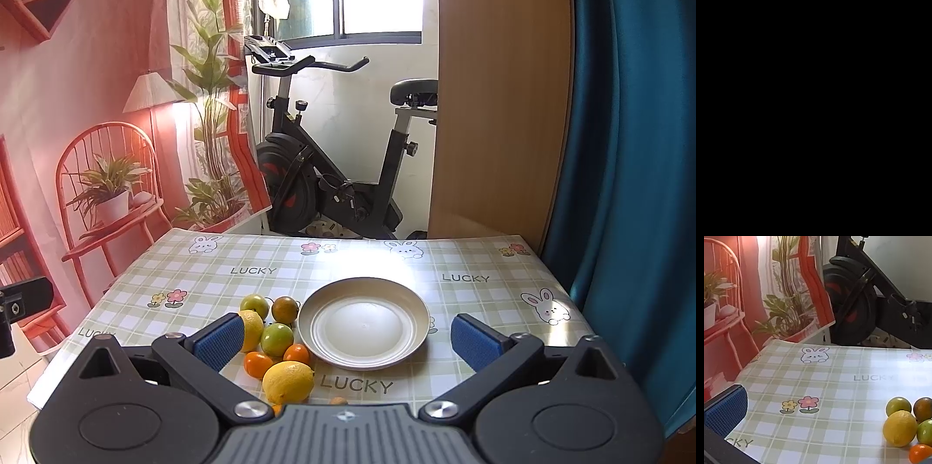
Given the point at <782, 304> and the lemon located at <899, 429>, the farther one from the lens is the point at <782, 304>.
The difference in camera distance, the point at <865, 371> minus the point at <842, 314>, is -0.9 m.
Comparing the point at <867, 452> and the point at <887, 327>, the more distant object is the point at <887, 327>.
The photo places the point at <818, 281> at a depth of 1.4 m.
